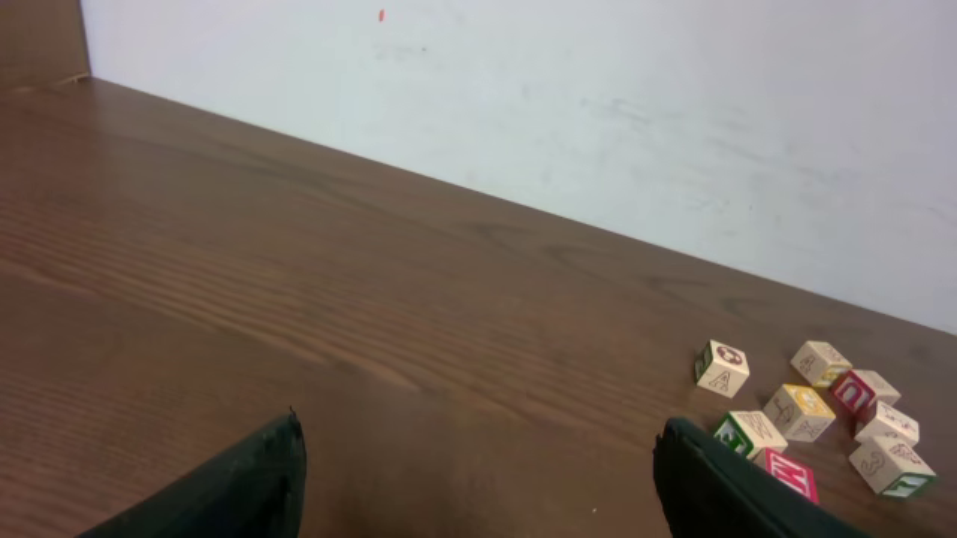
Query: Relative to where the hand is now, is the cream cube at 722,372 left or right? Answer in a sentence.
Result: I'd say right.
Query: How far must the end effector travel sideways and vertically to aim directly at the whitish block at 888,464? Answer in a sentence.
Result: Slide 288 millimetres right and 201 millimetres down.
Query: Is the cream cube at 722,372 beyond where the jaws end up after a 100 millimetres advance along their pointing direction? Return a boolean.
Result: True
Query: How far does the hand have to reach forward to get level with the whitish block at 888,464? Answer in a sentence.
Result: The whitish block at 888,464 is 175 millimetres ahead.
